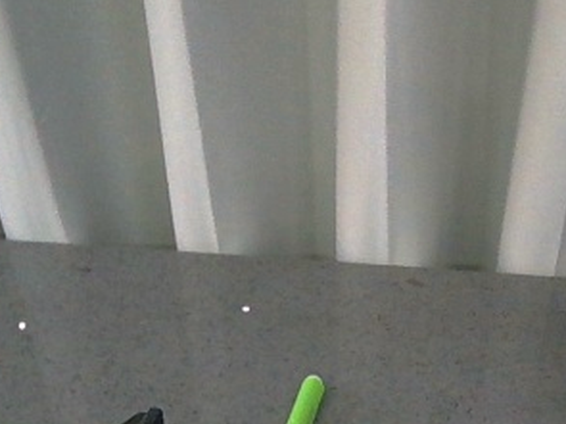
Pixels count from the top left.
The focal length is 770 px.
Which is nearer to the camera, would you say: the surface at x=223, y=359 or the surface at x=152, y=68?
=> The surface at x=223, y=359.
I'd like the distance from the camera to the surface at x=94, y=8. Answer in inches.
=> 25.7 inches.
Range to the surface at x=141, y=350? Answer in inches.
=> 22.6 inches.
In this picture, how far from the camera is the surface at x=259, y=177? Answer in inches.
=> 26.9 inches.
